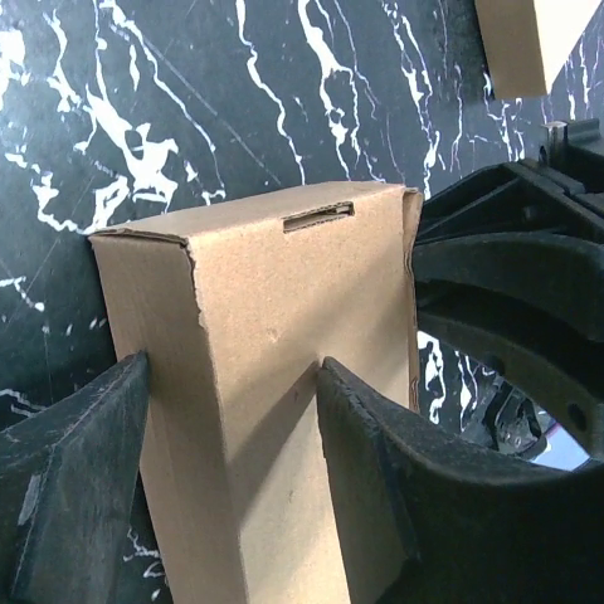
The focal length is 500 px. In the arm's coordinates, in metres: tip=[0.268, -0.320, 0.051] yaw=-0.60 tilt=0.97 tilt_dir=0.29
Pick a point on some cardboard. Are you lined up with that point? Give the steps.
Cardboard: at (531, 37)
Spot straight below the gripper: (230, 368)
Error right in the image ≈ 0.219 m
Error up in the image ≈ 0.145 m
Image right, in the arm's axes = (cos(yaw), sin(yaw)) = (cos(-0.60), sin(-0.60)) = (0.825, -0.565)
Image up, in the arm's axes = (-sin(yaw), cos(yaw)) = (0.565, 0.825)
Move = error right * image right + error up * image up = 0.219 * (0.825, -0.565) + 0.145 * (0.565, 0.825) = (0.263, -0.004) m
Goal = tip + move = (0.268, -0.320) + (0.263, -0.004) = (0.531, -0.324) m
Distance to move = sqrt(0.263^2 + (-0.004)^2) = 0.263 m
Lined up (within 0.02 m)? 0.263 >= 0.02, so no
